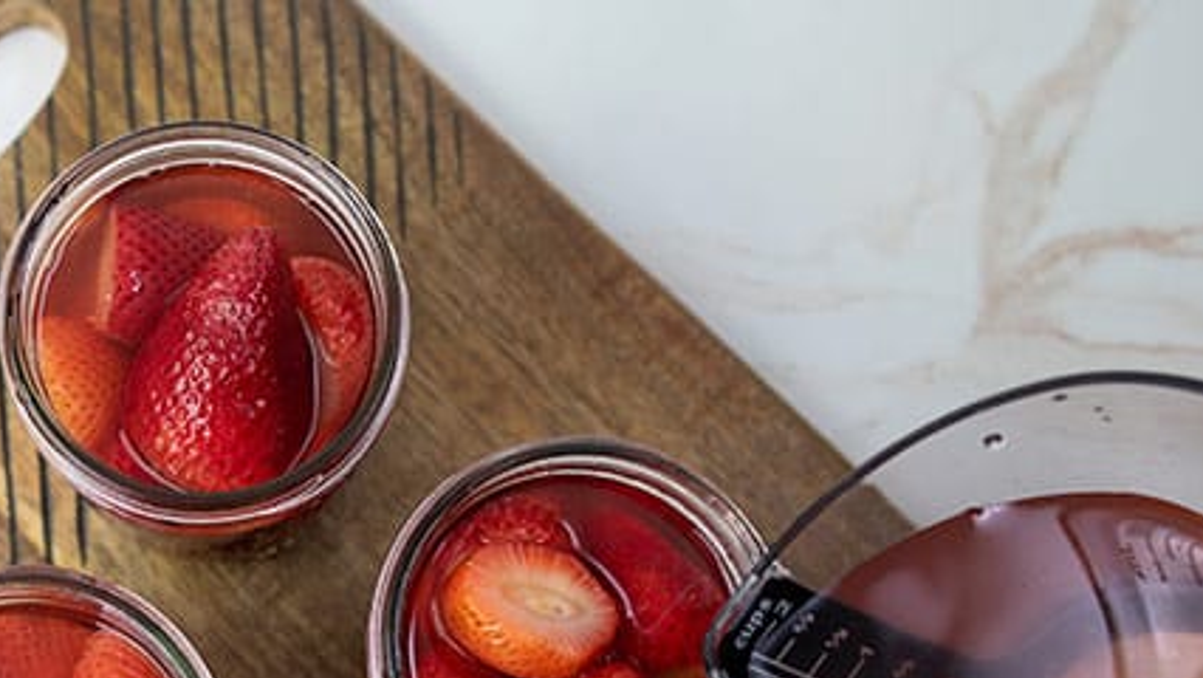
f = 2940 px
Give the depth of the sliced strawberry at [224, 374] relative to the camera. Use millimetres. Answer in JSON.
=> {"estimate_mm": 513}
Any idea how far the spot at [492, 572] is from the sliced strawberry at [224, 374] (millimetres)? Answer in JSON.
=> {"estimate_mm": 59}
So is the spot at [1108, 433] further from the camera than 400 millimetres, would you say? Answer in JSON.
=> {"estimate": true}
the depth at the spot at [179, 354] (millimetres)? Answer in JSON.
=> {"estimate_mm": 516}
